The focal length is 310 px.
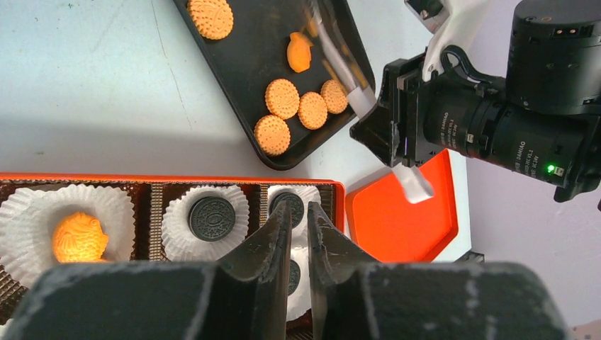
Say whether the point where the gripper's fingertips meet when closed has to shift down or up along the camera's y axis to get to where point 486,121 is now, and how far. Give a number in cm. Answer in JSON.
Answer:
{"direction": "up", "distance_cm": 5.3}

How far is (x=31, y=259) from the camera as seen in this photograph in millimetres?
222

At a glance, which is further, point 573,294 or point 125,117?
point 573,294

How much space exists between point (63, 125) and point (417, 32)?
0.588m

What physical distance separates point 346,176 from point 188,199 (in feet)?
0.797

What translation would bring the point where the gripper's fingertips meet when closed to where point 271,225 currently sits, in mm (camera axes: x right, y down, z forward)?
(-9, 2, -40)

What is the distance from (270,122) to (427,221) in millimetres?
418

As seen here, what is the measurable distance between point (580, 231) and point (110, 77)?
867 millimetres

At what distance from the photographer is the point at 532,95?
0.586 feet

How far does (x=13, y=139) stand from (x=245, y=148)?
196 mm

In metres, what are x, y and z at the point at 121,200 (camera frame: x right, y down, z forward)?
(-0.146, 0.024, 0.245)

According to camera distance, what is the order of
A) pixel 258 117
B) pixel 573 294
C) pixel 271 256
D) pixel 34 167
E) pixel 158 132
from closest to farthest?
pixel 271 256
pixel 34 167
pixel 158 132
pixel 258 117
pixel 573 294

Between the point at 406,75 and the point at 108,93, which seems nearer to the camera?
the point at 406,75

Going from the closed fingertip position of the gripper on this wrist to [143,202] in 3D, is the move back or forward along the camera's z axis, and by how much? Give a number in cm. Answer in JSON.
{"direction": "forward", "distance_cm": 9.8}

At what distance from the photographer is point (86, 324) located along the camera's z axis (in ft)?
0.098

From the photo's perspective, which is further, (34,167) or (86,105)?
(86,105)

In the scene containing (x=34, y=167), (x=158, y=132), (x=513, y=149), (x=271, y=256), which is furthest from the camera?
(x=158, y=132)

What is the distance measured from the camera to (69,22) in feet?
0.810

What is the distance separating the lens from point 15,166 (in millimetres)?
227

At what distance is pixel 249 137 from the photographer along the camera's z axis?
327 mm

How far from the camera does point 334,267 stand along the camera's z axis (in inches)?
2.83

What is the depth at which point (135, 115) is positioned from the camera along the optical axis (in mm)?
278

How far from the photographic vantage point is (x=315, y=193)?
0.387 metres

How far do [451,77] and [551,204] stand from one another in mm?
620

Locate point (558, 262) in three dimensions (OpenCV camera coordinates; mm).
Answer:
(574, 205, 674)

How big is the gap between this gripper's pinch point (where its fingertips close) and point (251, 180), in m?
0.148

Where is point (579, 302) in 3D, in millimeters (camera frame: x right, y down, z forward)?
(603, 288, 658)
